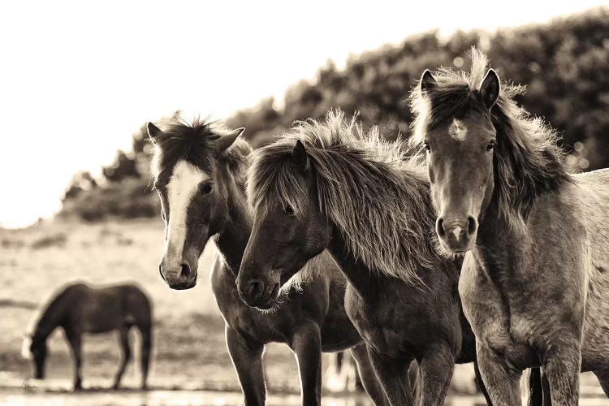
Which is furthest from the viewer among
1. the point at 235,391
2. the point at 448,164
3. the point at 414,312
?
the point at 235,391

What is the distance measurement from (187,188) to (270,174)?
187 centimetres

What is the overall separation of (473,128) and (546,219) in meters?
1.03

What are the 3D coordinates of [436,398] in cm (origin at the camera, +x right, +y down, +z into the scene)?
(92, 137, 1353)

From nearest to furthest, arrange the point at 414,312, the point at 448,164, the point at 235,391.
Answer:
the point at 448,164
the point at 414,312
the point at 235,391

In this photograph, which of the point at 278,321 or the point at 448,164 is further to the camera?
the point at 278,321

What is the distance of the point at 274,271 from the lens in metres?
13.7

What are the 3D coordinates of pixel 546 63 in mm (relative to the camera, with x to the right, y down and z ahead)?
(8781, -5045, 70062)

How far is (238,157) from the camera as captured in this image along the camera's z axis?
1706cm

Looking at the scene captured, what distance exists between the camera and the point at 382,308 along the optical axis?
1424 cm

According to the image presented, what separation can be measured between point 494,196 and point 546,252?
480mm

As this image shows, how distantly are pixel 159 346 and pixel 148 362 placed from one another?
1297cm

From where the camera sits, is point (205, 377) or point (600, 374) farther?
point (205, 377)

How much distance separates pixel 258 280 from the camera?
44.2ft

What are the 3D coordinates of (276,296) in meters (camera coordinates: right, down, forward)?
(-0.20, 0.66, 13.70)

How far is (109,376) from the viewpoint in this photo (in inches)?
2079

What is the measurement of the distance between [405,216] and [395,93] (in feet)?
183

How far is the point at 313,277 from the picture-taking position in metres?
16.9

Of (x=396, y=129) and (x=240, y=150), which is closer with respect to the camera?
(x=240, y=150)

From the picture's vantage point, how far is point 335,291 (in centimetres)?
1761

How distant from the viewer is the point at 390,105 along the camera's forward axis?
2719 inches

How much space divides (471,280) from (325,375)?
139ft

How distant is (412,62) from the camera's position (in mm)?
75750
